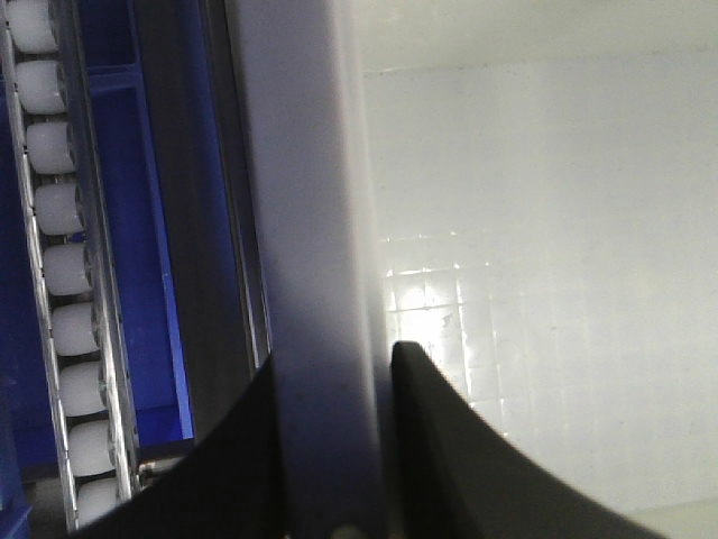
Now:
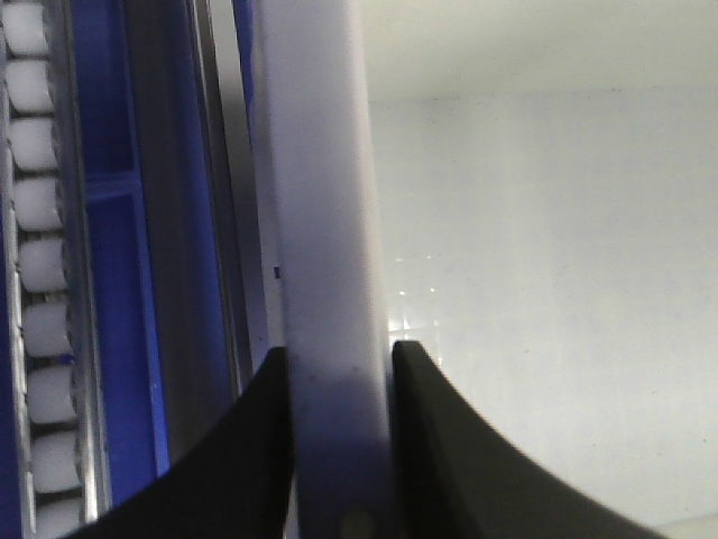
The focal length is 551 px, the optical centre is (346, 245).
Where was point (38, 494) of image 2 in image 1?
[66, 414]
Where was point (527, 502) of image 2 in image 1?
on the gripper
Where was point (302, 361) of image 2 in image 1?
moved
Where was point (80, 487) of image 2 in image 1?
[104, 408]
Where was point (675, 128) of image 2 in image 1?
[708, 68]
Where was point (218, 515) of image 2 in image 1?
on the gripper
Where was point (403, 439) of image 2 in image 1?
on the gripper
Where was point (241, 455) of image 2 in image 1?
on the gripper
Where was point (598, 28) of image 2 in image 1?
out of view
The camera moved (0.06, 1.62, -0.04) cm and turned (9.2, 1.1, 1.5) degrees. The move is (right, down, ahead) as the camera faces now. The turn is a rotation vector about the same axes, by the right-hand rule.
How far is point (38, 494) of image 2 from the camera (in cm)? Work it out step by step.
In image 1: (66, 414)
Lens distortion: small
With the camera's turn undone = (66, 414) rotated by (-9.2, -1.1, -1.5) degrees = (39, 527)
Disparity in y = 527 - 494 = 33 px
Pixels from centre = 527 - 245 = 282 px
Depth = (focal length * move down - pixels from centre * move ahead) / disparity = (551 * 1.62 - 282 * (-0.04)) / 33 = (892.62 - (-11.28)) / 33 = 903.9 / 33 = 27.4 cm
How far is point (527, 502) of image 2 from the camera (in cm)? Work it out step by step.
In image 1: it moves with the camera, so can't triangulate
Depth by eye: about 6.5 cm
